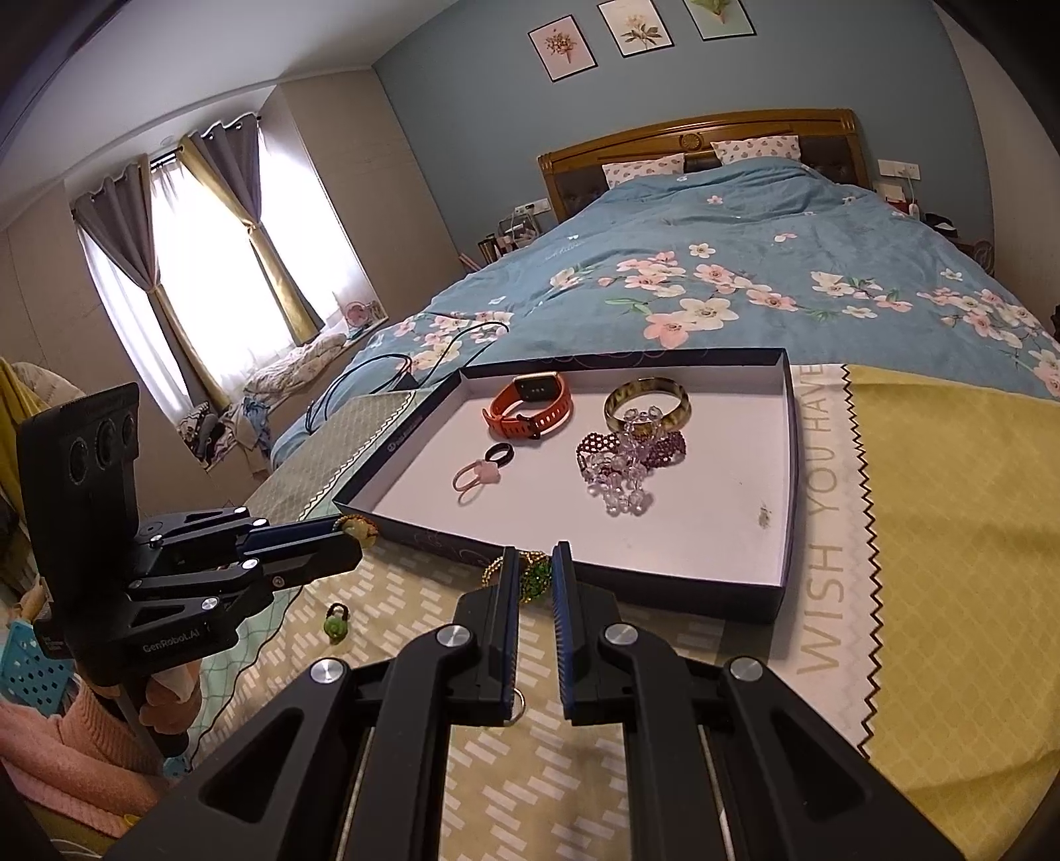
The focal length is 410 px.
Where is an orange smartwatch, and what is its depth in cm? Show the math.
Position in the image: (531, 387)
Opposite edges: (501, 436), (561, 376)
Span in the image = √((561 − 501)² + (436 − 376)²) = 85 px
Actual span ≈ 6.9 cm
Distance from the camera = focal length × actual span ÷ span in the image = 410 × 6.9 ÷ 85 = 33.3 cm
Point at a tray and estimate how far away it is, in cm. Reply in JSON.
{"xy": [708, 548], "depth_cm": 18.5}
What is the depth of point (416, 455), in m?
0.353
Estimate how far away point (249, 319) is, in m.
1.960
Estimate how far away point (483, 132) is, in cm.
199.6
